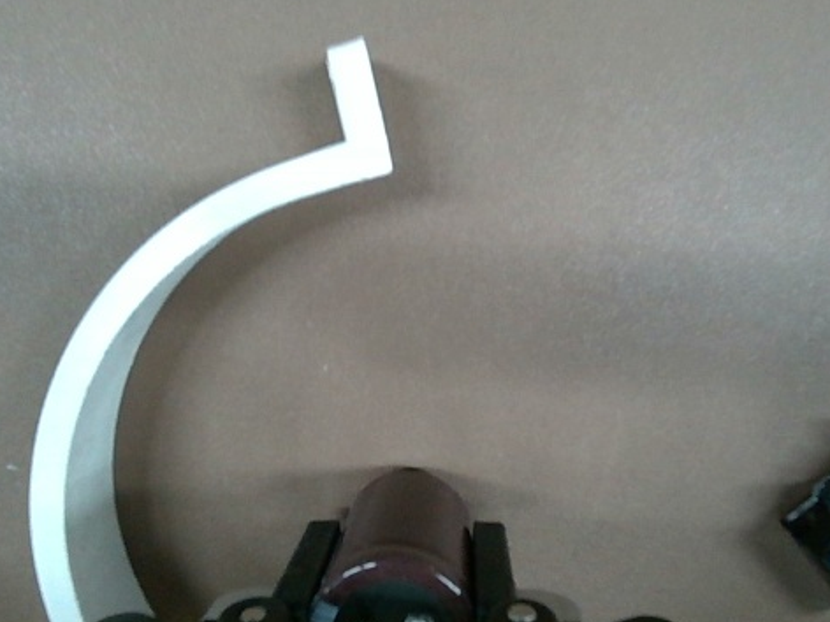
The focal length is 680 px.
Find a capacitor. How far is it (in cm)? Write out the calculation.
Location: (401, 554)
Opposite edges: (329, 562), (473, 614)
Span in the image = sqrt((473 - 329)^2 + (614 - 562)^2) = 153 px
True span: about 2.8 cm
Depth = focal length * true span / span in the image = 680 * 2.8 / 153 = 12.4 cm
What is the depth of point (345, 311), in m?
0.158
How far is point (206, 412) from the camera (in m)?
0.158
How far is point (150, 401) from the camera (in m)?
0.157
